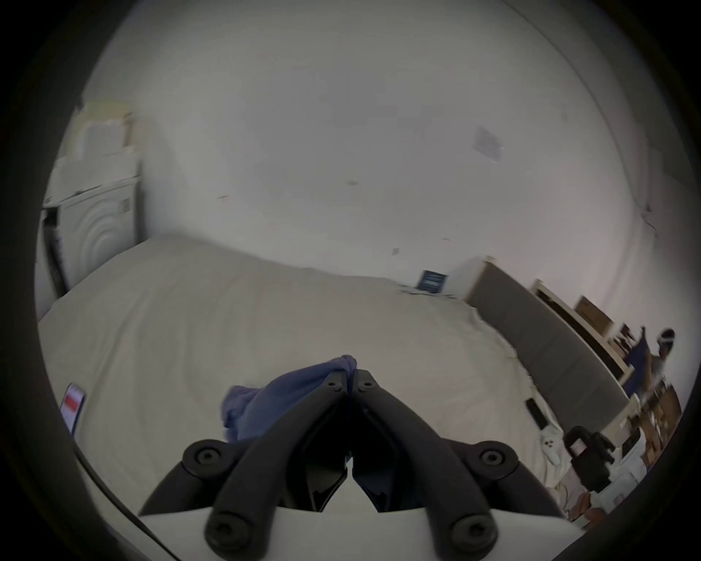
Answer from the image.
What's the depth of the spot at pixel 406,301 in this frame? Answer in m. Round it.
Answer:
About 1.02 m.
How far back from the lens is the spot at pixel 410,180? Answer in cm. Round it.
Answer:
About 94 cm.
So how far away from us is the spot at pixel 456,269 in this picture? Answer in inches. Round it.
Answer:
About 48 in.
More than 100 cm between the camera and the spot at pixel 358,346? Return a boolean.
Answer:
False
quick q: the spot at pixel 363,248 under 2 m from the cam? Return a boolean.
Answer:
True
